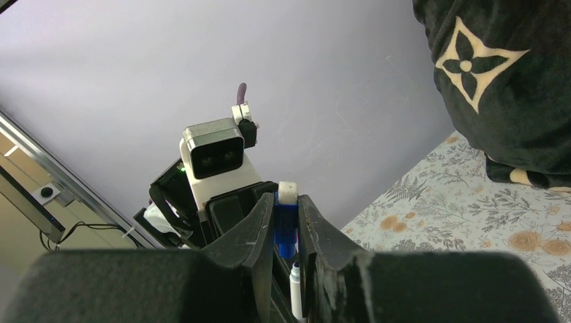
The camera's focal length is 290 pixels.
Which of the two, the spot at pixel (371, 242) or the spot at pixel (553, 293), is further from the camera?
The spot at pixel (371, 242)
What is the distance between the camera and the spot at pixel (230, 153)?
22.8 cm
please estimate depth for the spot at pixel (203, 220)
22.9 cm
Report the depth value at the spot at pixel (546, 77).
39.6 cm
